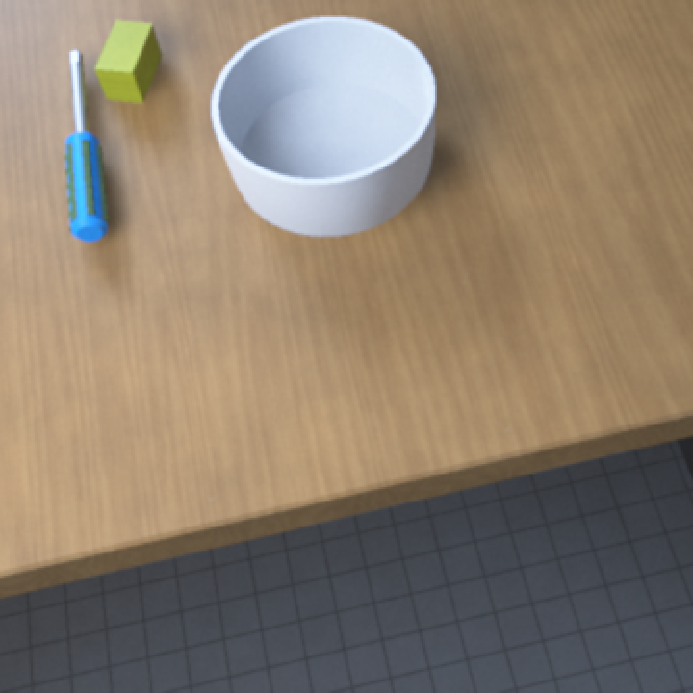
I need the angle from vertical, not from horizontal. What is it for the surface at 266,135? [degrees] 90°
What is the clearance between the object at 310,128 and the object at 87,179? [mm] 72 mm
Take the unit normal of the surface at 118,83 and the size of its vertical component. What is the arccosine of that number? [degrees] 90°
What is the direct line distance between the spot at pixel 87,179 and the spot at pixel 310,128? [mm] 135 mm
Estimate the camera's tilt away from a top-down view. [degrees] 31°
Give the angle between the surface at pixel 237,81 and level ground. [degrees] 88°
